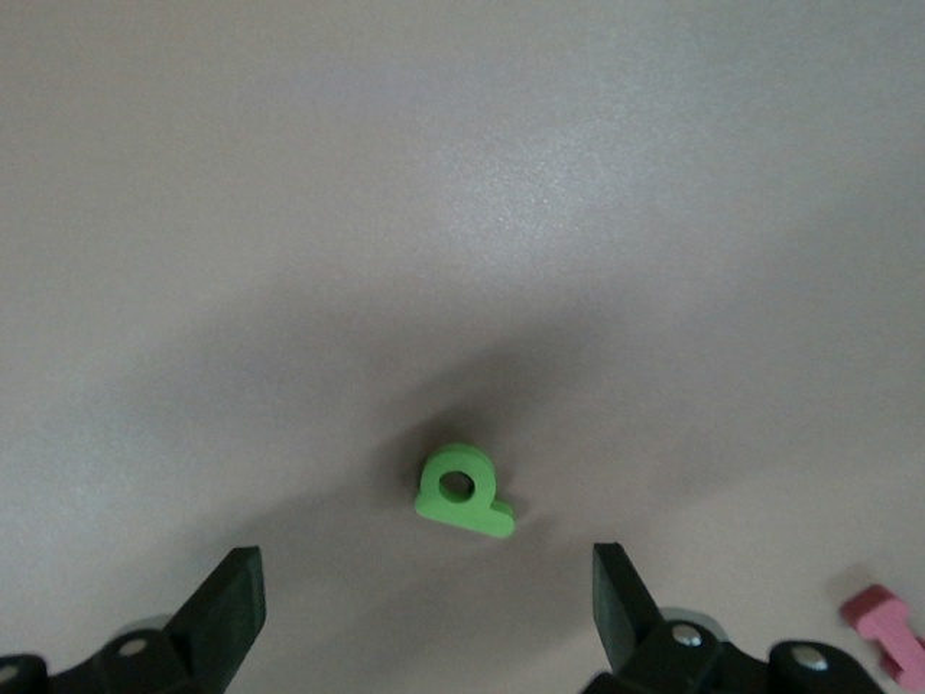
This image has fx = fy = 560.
L/R offset from the gripper to the pink letter near (x=886, y=628) (centimetres; use signs: + is right) = 14.9
pre-approach end effector alignment for the green letter near (x=463, y=492) (centimetres; count right and down as positive) = 1.0, -1.0
remaining fingertip advance to the green letter near (x=463, y=492) (centimetres) = 2.2
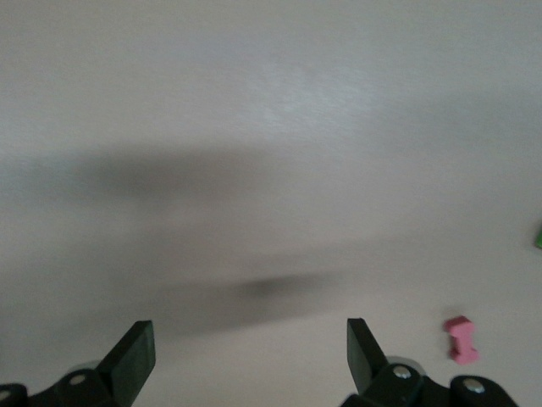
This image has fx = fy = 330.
L/R offset from the gripper to the small pink letter (centimetres; positive means right) = 14.3
remaining fingertip advance to the small pink letter (centimetres) = 5.7
